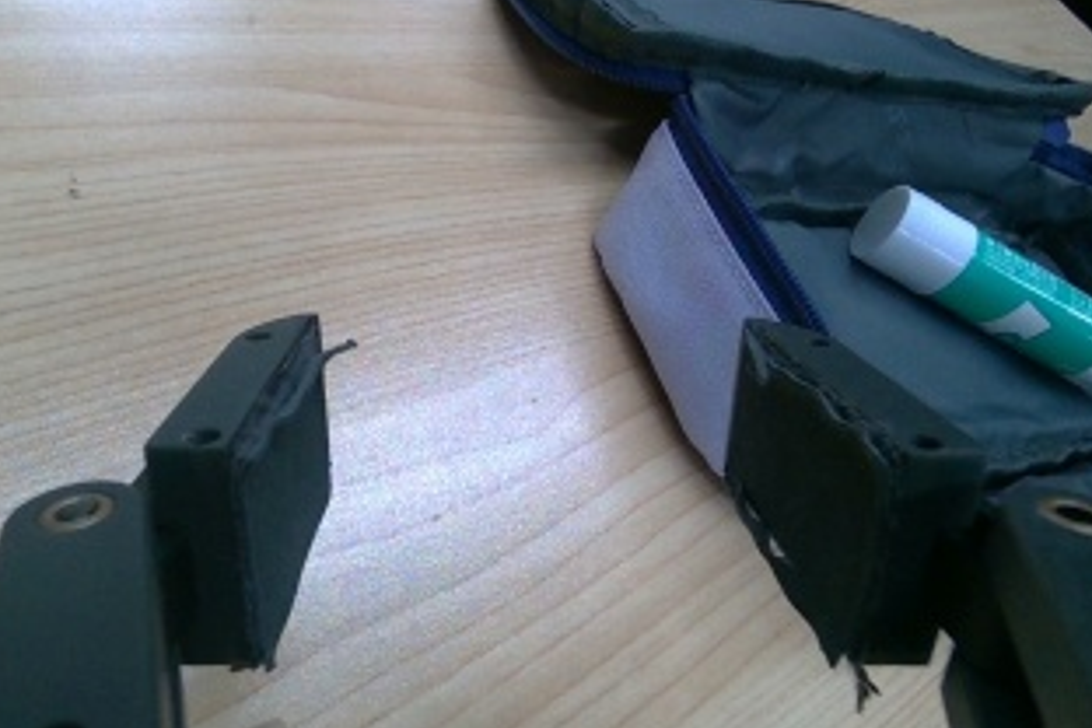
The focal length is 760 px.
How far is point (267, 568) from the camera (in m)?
0.081
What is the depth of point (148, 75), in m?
0.185
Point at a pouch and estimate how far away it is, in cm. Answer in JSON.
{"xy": [796, 176], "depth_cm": 24.6}
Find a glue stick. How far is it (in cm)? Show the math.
Pixel: (1006, 288)
Opposite edges: (985, 331), (1027, 258)
Size in pixels = sqrt((1027 - 985)^2 + (331 - 258)^2) = 84 px
Actual size: about 2.5 cm
Distance = focal length * actual size / size in pixels = 760 * 2.5 / 84 = 22.6 cm
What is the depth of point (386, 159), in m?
0.200
